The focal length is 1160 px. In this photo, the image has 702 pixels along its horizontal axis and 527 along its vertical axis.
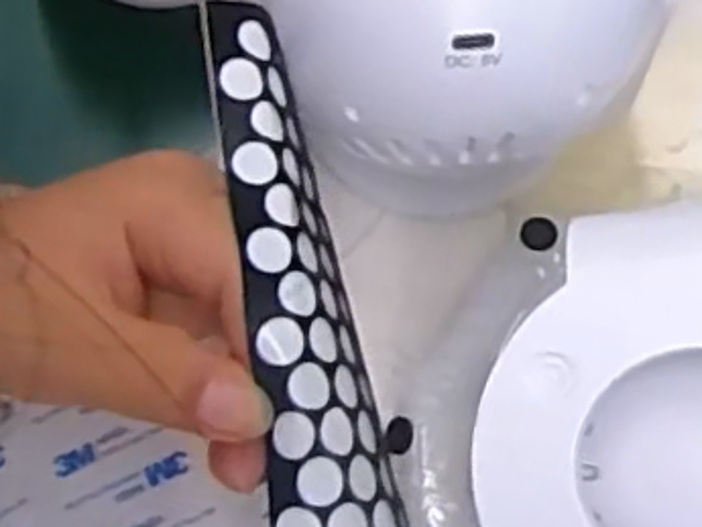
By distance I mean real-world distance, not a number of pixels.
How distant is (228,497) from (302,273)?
0.299 feet

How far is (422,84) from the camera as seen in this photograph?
26.8 cm

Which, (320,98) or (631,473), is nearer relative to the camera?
(631,473)

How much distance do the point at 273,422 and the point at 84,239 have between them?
0.059 m

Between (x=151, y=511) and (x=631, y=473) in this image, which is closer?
(x=631, y=473)

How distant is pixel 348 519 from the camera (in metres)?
0.234

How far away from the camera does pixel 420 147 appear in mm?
289

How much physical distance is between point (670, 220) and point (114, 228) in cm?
11.7

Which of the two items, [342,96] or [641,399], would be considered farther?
[342,96]

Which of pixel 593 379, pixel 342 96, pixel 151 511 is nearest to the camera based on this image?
pixel 593 379

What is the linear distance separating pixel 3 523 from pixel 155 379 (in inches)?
4.63

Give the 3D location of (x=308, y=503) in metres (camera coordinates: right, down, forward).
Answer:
(-0.009, 0.048, 0.233)

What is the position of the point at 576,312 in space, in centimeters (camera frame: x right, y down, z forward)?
(4.4, 1.0, 23.1)

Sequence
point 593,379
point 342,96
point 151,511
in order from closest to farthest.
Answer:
1. point 593,379
2. point 342,96
3. point 151,511

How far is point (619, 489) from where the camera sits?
0.244 meters

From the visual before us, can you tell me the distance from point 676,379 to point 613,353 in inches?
0.87

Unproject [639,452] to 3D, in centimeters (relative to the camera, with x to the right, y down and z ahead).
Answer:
(6.0, 3.9, 24.5)

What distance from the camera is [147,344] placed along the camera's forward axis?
237 mm

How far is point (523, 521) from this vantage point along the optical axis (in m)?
0.233

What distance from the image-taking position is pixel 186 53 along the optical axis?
384 mm

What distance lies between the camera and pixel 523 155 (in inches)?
11.61

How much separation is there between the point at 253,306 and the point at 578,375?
0.218 feet

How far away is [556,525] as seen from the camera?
0.759ft
